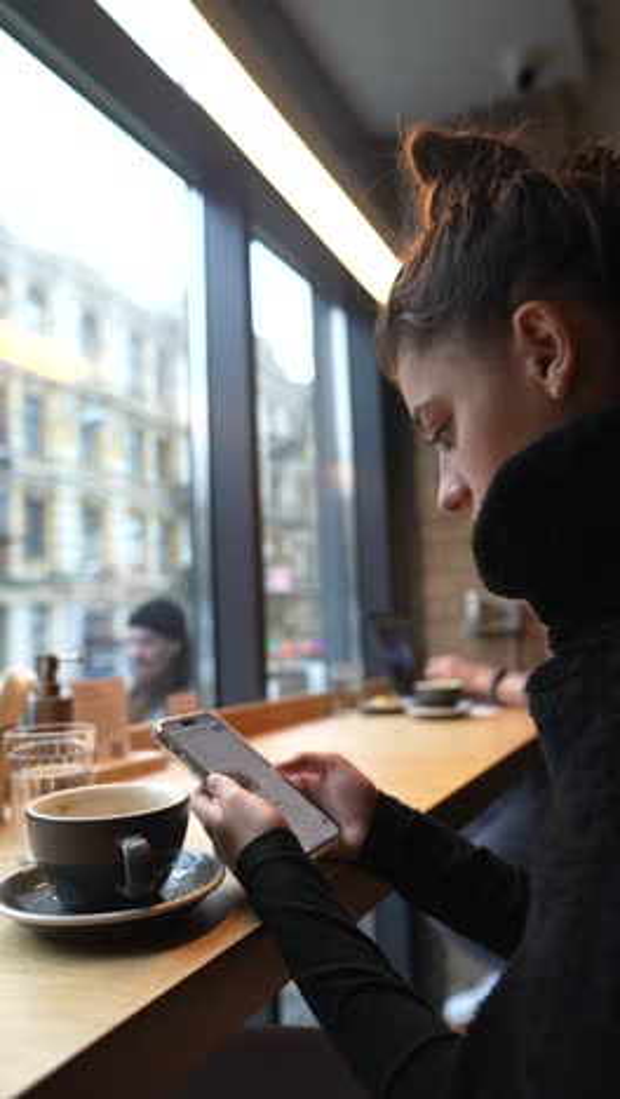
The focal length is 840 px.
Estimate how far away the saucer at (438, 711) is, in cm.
201.8
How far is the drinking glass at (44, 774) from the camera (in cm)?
101.2
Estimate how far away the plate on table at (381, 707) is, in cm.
215.0
